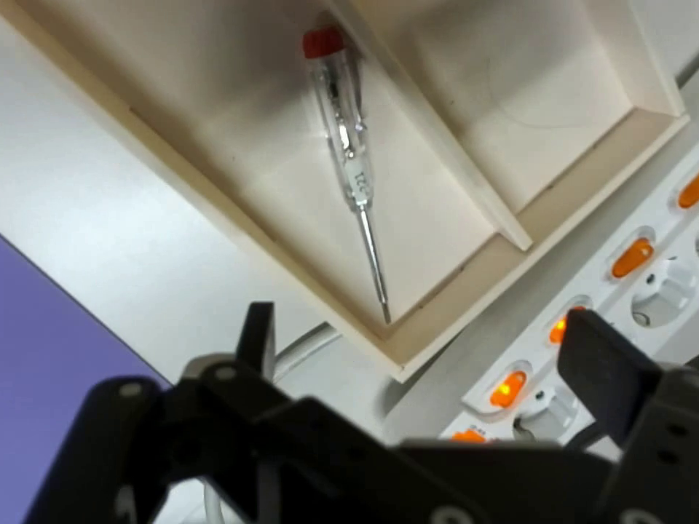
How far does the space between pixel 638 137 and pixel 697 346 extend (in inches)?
7.24

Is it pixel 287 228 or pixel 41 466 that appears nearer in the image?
pixel 287 228

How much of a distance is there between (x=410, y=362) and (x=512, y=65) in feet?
0.46

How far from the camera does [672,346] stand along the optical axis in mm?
356

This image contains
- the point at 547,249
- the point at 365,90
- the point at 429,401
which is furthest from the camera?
the point at 429,401

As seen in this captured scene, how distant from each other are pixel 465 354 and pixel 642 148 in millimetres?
125

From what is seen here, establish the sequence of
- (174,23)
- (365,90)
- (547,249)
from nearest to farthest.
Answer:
(174,23) < (365,90) < (547,249)

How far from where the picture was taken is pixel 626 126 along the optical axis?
10.26 inches

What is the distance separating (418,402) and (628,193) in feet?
0.47

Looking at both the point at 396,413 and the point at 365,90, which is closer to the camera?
the point at 365,90

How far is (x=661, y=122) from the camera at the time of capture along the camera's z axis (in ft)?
0.82

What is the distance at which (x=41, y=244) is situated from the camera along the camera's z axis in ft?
0.72

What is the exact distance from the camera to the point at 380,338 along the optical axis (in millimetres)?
261

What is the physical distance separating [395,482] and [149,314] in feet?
0.65

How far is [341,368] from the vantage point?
0.952 feet

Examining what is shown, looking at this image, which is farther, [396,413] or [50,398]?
[396,413]

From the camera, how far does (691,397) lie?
0.370 feet

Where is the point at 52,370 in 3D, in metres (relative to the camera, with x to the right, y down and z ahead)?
(-0.140, 0.051, 0.245)

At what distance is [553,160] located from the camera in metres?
0.27

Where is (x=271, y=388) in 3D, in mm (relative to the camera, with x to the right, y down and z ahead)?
(-16, 26, 109)

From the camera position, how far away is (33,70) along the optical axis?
0.19 meters

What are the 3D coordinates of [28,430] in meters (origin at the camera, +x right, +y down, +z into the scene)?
(-0.158, 0.083, 0.255)

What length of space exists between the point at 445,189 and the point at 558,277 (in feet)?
0.22
